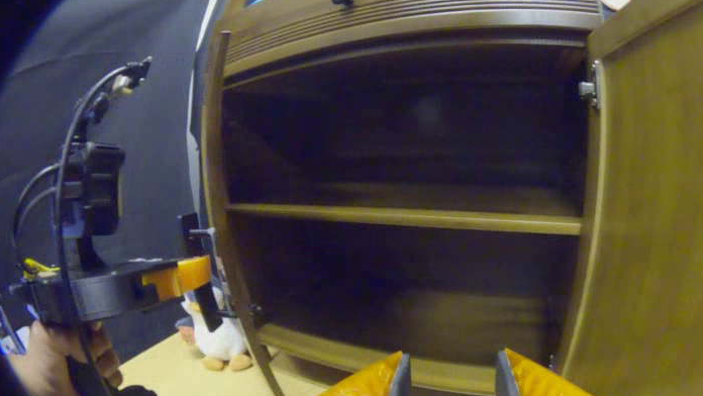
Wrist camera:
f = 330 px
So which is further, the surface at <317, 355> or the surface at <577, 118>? The surface at <317, 355>.
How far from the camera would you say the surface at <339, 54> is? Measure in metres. About 0.351 m.
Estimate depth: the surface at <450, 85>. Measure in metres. About 0.569 m.
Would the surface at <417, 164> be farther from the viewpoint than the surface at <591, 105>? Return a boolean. True
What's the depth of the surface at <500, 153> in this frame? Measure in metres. About 0.556 m.
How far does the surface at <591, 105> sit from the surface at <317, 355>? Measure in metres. About 0.556 m.
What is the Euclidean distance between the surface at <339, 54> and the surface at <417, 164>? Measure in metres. About 0.338 m.
